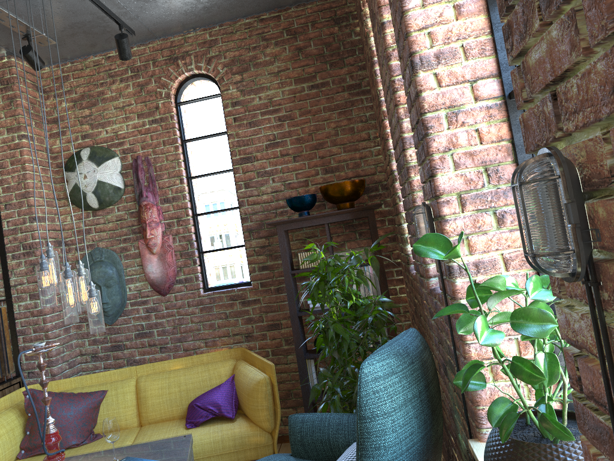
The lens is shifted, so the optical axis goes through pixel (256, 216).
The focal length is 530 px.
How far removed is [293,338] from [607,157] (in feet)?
10.9

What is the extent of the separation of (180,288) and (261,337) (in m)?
0.75

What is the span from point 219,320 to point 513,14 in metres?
3.70

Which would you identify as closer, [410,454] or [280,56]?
[410,454]

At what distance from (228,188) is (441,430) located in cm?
268

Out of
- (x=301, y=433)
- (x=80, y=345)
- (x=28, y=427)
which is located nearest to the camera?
(x=301, y=433)

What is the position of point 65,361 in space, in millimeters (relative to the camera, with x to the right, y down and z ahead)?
(-1509, 1136, 4166)

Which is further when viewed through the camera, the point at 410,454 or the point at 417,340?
the point at 417,340

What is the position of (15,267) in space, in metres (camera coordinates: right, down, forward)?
(-1.88, 0.39, 4.11)

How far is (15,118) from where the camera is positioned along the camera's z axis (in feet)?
13.6

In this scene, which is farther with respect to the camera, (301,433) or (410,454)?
(301,433)

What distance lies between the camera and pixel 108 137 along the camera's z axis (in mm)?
4381

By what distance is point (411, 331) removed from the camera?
6.75 ft

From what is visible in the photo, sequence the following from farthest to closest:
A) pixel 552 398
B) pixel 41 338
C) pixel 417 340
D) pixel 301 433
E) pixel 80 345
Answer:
pixel 80 345, pixel 41 338, pixel 301 433, pixel 417 340, pixel 552 398

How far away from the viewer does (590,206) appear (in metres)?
0.56

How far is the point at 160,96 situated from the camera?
4.30 meters

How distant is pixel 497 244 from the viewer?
5.25ft

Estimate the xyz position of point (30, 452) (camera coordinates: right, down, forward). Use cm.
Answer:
(-150, 156, 350)

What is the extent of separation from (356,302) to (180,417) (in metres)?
1.64

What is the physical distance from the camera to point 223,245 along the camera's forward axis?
4.30 m

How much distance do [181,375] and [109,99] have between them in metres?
2.30

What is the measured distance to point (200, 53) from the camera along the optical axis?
424cm

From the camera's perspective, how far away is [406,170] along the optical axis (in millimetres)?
2382
